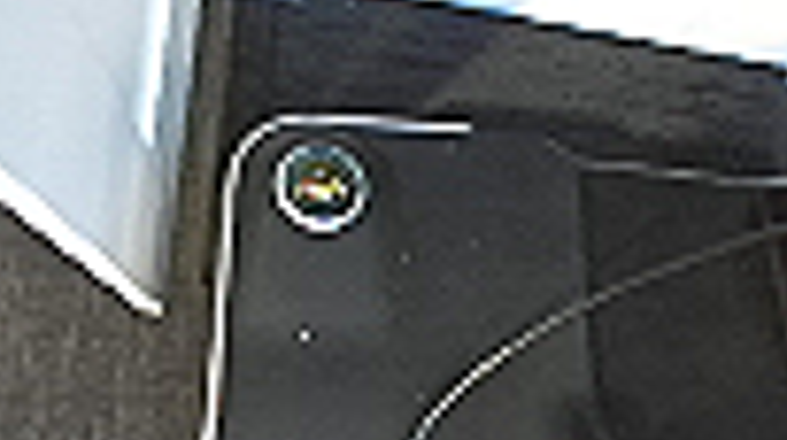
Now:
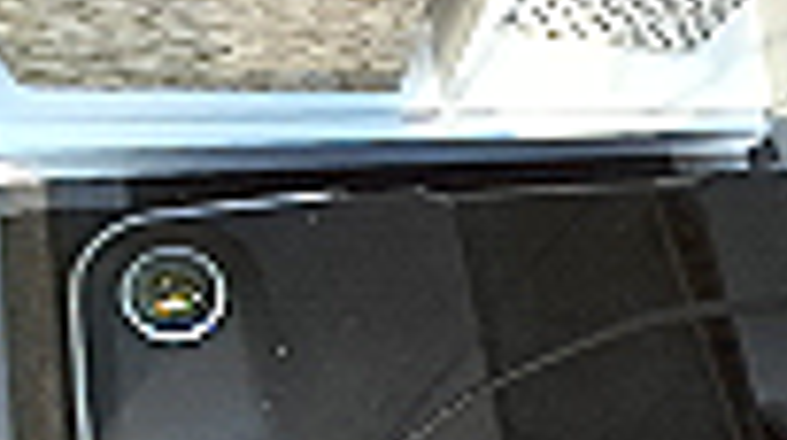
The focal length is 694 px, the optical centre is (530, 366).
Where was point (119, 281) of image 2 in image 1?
[274, 168]
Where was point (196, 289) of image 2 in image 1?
[343, 182]
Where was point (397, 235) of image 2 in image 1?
[524, 176]
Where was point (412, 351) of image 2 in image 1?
[523, 281]
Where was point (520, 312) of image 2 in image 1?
[622, 273]
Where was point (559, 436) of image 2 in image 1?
[644, 392]
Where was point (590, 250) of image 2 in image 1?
[694, 231]
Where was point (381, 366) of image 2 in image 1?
[493, 289]
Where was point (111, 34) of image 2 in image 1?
out of view
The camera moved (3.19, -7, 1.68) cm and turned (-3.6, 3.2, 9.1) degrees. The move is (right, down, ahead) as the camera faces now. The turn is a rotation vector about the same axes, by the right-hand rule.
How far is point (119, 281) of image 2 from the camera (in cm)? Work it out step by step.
In image 1: (274, 168)
Lens distortion: small
Without the rotation = (274, 168) rotated by (3.6, -3.2, -9.1) degrees = (191, 163)
Disparity in y = 163 - 281 = -118 px
Pixels from centre = 163 - 366 = -203 px
Depth = (focal length · move down - pixels from centre · move ahead) / disparity = (694 · (-7) - (-203) · 1.68) / (-118) = (-4858 - (-341.04)) / (-118) = -4516.96 / (-118) = 38.3 cm
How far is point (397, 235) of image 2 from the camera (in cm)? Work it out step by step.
In image 1: (524, 176)
Lens distortion: small
Without the rotation = (524, 176) rotated by (3.6, -3.2, -9.1) degrees = (451, 134)
Disparity in y = 134 - 235 = -101 px
Pixels from centre = 134 - 366 = -232 px
Depth = (focal length · move down - pixels from centre · move ahead) / disparity = (694 · (-7) - (-232) · 1.68) / (-101) = (-4858 - (-389.76)) / (-101) = -4468.24 / (-101) = 44.2 cm
